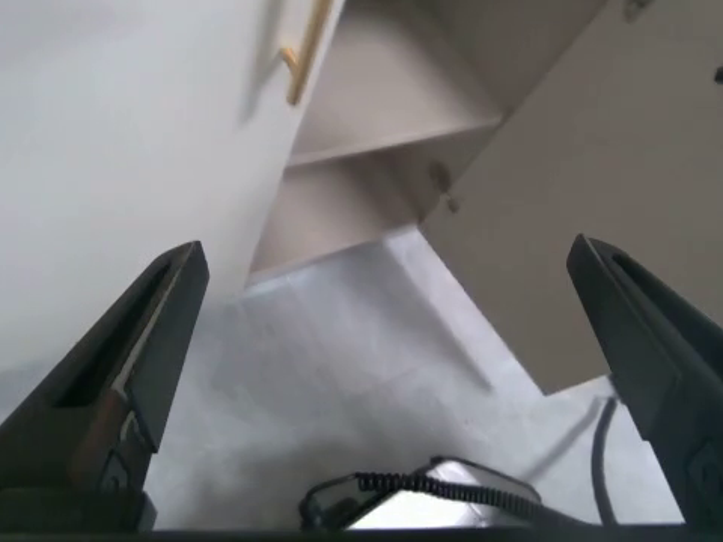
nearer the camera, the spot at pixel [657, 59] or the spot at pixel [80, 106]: the spot at pixel [80, 106]
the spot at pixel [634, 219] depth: 65.4 centimeters
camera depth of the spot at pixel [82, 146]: 32.3 centimeters
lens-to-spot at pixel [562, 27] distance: 63.5 centimeters
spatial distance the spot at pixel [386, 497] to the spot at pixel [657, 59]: 61.0 centimeters
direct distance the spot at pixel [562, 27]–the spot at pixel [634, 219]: 26.6 centimeters
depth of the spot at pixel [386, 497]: 60.9 centimeters
